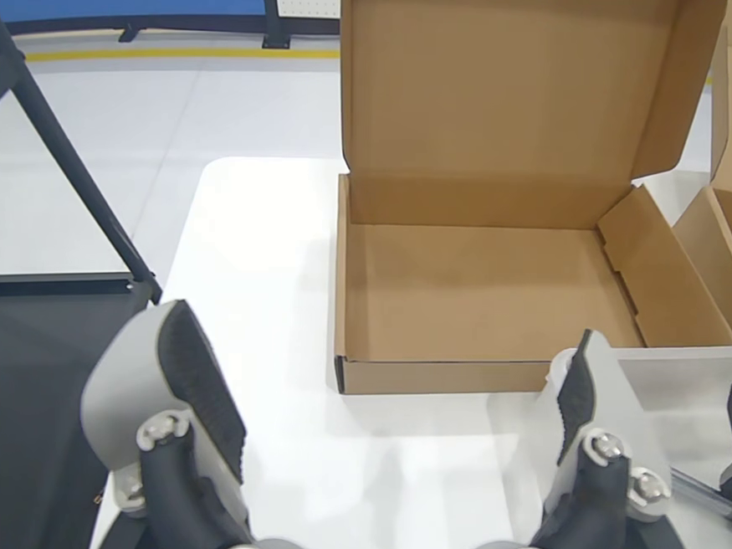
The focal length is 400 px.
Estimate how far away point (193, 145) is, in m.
1.578
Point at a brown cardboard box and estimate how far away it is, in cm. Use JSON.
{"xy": [529, 26], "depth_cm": 33.8}
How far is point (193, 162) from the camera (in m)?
1.513
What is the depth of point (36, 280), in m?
0.618
